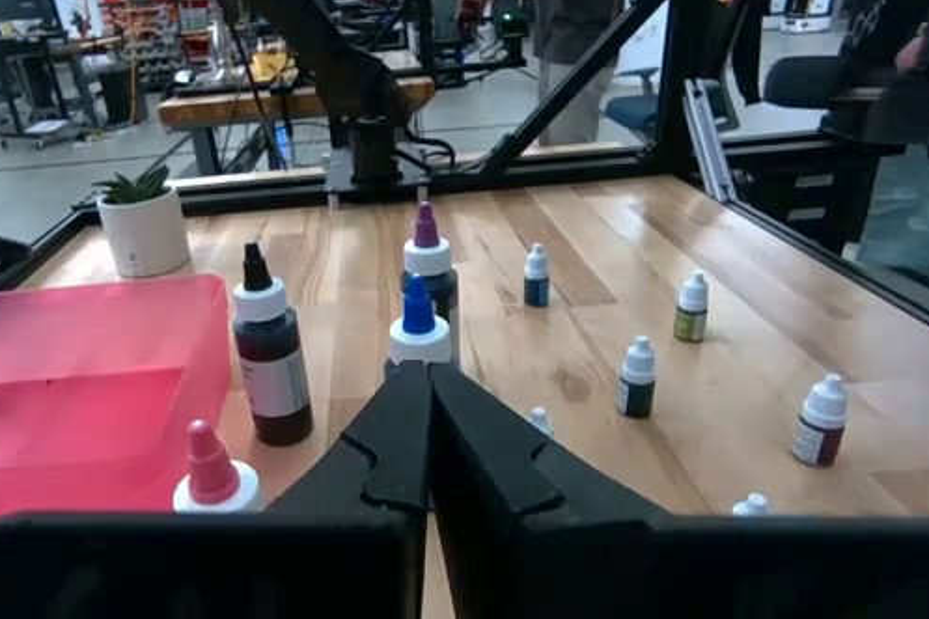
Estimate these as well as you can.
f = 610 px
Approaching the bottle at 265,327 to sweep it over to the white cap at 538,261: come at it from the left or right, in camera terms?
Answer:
left
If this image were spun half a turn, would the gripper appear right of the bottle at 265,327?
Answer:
no
